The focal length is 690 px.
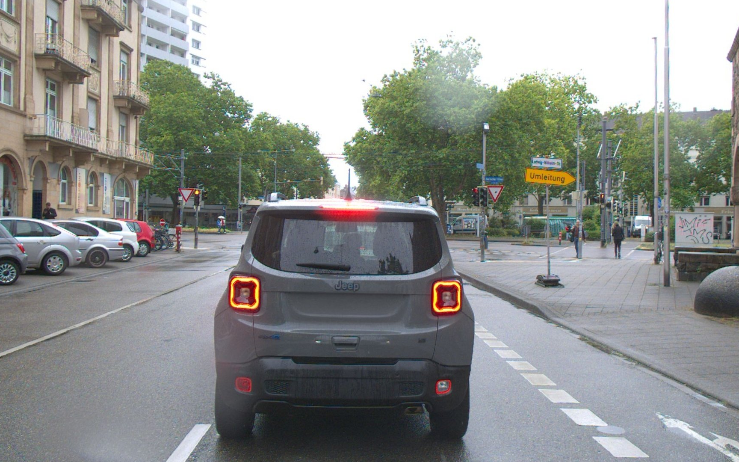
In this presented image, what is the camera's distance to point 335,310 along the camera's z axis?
4386 millimetres

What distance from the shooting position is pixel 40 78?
31554 millimetres

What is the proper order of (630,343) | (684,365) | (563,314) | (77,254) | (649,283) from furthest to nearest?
(77,254) > (649,283) > (563,314) > (630,343) > (684,365)

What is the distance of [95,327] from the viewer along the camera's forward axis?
10322 millimetres

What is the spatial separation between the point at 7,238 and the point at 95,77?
79.1 feet

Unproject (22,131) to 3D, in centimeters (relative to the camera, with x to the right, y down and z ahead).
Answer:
(-1483, -403, 2980)

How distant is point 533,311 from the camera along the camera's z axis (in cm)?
1280

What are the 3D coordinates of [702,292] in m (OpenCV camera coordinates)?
(5.62, 1.00, 11.56)

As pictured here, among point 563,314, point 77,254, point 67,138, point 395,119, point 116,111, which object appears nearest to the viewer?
point 563,314

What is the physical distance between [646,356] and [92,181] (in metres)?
35.9

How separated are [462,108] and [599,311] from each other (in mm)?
58169

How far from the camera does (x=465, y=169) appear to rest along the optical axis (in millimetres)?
77031

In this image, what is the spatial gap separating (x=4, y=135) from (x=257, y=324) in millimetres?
28047

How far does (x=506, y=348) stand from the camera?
342 inches

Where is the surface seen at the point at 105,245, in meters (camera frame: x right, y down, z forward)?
(-8.55, 0.45, 22.64)

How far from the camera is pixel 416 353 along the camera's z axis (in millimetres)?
4321

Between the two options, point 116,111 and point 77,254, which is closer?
point 77,254

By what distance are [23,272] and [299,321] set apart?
14850 millimetres

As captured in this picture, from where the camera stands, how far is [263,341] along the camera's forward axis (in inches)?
172

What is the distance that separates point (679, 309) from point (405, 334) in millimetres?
8995

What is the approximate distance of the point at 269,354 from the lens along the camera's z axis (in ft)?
14.2

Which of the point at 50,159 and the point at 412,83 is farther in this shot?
the point at 412,83

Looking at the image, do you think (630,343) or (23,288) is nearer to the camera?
(630,343)
